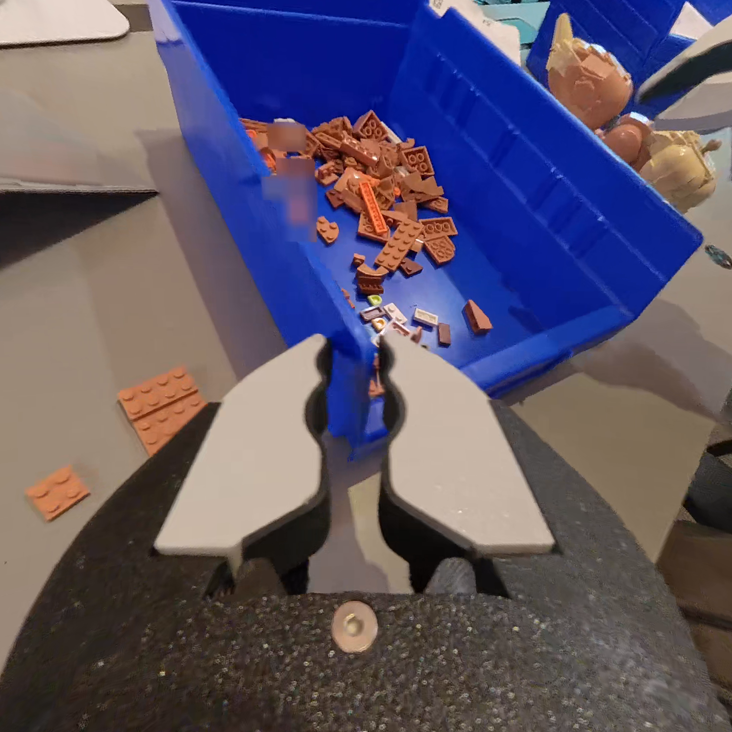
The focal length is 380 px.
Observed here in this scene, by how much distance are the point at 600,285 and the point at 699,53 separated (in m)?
0.116

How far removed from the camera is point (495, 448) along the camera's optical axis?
0.082 metres

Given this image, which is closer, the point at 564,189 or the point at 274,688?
the point at 274,688

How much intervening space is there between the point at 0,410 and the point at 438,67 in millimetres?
362

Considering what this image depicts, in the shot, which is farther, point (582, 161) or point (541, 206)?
point (541, 206)

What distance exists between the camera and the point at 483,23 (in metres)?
0.453

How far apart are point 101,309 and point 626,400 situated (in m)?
0.340

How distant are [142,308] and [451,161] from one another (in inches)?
10.18

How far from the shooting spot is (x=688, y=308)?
0.356 metres

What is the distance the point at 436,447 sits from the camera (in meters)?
0.082

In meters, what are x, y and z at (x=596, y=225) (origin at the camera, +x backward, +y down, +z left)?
(-0.240, -0.087, -0.142)

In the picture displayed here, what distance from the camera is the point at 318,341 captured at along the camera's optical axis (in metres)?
0.120

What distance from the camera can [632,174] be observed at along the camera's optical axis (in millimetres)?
221

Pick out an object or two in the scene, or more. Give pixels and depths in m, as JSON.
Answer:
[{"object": "blue bin", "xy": [544, 186], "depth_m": 0.260}]

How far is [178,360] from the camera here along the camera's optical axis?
0.202 meters

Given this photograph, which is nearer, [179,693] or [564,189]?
[179,693]

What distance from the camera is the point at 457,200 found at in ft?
1.044

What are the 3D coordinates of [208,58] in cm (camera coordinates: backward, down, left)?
(-25.7, -21.0, 10.8)
